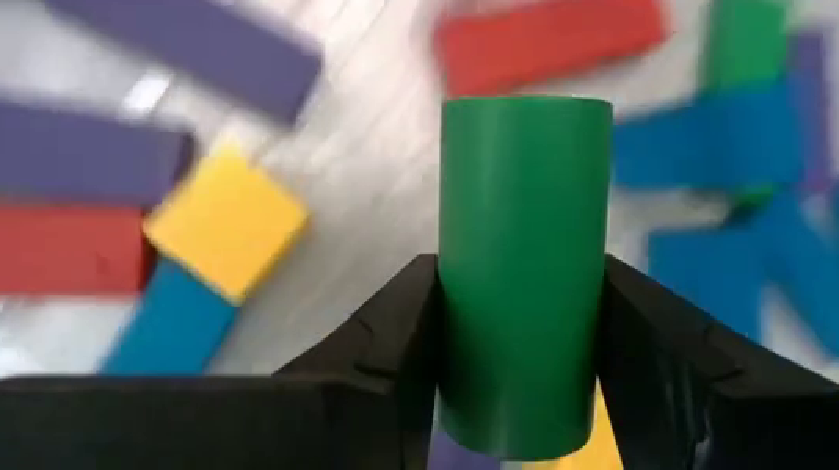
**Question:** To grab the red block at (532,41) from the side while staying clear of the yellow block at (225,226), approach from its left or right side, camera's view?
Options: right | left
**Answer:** right

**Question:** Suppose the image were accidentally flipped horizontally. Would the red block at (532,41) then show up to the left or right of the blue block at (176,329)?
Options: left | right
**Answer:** left

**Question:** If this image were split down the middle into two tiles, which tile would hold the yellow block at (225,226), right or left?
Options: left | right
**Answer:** left

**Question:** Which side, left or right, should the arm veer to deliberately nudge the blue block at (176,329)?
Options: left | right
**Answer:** left

